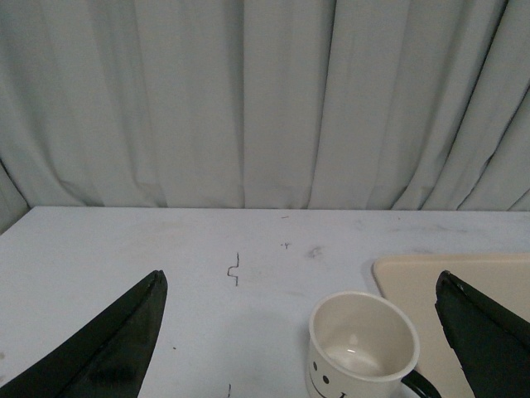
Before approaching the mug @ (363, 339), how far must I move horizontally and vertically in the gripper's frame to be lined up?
Right 99 mm, down 239 mm.
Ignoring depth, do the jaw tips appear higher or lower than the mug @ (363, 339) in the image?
Higher.
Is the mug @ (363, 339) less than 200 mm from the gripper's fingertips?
No.
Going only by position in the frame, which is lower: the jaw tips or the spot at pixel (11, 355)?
The spot at pixel (11, 355).
